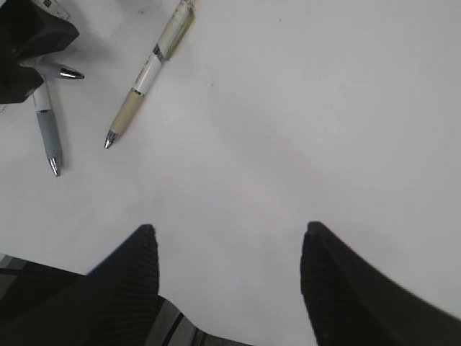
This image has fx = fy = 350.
- fingertip centering move for the beige pen at (148,76) (cm): left 6.2; up 1.6
- the beige pen at (148,76) camera distance (cm): 28.9
